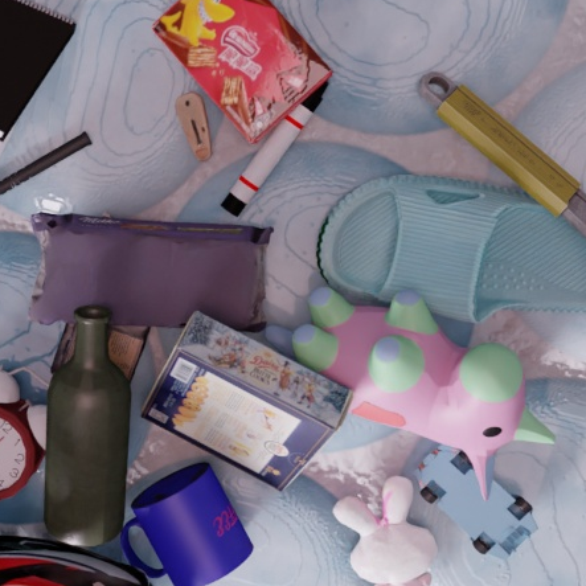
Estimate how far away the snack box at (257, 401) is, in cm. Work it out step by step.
Edges: (166, 360), (324, 443)
True span ≈ 15.0 cm
Apparent span = √((324 - 166)² + (443 - 360)²) = 178 px
Focal length ≈ 1210 px
Distance = focal length · true span / apparent span = 1210 · 15.0 / 178 = 102.0 cm
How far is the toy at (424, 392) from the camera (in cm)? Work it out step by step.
Edges: (310, 293), (551, 443)
True span ≈ 23.6 cm
Apparent span = √((551 - 310)² + (443 - 293)²) = 284 px
Distance = focal length · true span / apparent span = 1210 · 23.6 / 284 = 100.5 cm
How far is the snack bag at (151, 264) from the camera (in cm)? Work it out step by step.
Edges: (39, 268), (265, 278)
True span ≈ 19.2 cm
Apparent span = √((265 - 39)² + (278 - 268)²) = 226 px
Distance = focal length · true span / apparent span = 1210 · 19.2 / 226 = 102.8 cm
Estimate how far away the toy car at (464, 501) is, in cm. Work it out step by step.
Edges: (426, 453), (521, 544)
True span ≈ 11.4 cm
Apparent span = √((521 - 426)² + (544 - 453)²) = 132 px
Distance = focal length · true span / apparent span = 1210 · 11.4 / 132 = 104.5 cm
